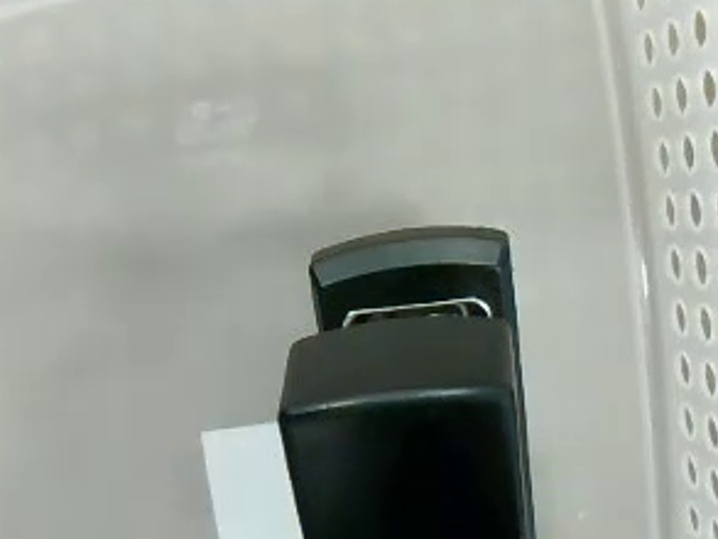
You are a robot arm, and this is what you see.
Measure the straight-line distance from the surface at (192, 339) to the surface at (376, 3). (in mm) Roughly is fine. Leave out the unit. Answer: 85
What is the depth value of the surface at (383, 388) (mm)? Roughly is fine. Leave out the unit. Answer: 96
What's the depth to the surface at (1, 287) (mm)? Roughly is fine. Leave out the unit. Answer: 191
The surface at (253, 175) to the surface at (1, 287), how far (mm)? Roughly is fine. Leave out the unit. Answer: 63
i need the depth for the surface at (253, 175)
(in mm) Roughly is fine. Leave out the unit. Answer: 193
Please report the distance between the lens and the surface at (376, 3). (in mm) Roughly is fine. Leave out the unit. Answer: 192
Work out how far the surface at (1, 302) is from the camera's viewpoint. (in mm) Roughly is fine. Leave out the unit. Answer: 191
